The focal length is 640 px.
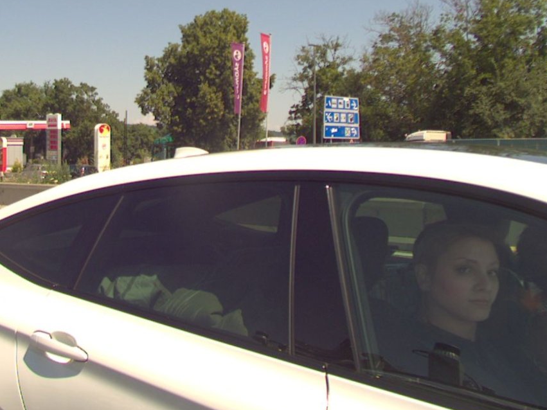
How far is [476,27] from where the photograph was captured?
44226mm

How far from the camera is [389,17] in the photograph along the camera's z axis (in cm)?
5412

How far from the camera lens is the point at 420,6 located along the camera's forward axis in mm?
50836

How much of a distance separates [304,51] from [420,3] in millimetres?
11823

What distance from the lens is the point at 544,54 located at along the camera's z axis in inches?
1987

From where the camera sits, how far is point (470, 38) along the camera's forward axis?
44.0 meters

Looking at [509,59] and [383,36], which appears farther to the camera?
[383,36]

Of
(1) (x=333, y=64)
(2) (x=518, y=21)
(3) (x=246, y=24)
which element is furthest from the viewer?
(1) (x=333, y=64)

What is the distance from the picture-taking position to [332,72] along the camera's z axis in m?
56.9

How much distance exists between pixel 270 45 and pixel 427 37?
14.9 meters

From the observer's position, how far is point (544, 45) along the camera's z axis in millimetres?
50102

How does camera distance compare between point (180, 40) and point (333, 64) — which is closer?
point (180, 40)

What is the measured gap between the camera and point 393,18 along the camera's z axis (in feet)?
177

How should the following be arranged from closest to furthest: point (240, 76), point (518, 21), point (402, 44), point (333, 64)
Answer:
point (240, 76) < point (518, 21) < point (402, 44) < point (333, 64)

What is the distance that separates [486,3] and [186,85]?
20632mm

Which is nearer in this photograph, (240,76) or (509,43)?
(240,76)

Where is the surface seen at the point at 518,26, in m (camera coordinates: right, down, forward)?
(15.58, -11.46, 45.36)

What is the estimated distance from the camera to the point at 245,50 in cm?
3919

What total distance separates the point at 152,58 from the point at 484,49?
2531cm

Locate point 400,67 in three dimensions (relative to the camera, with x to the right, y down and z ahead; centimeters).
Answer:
(860, -936, 4695)

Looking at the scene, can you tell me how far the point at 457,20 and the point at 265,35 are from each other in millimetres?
17921

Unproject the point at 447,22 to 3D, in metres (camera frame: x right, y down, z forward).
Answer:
(11.60, -12.20, 46.60)

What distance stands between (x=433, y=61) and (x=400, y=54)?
7.28 feet
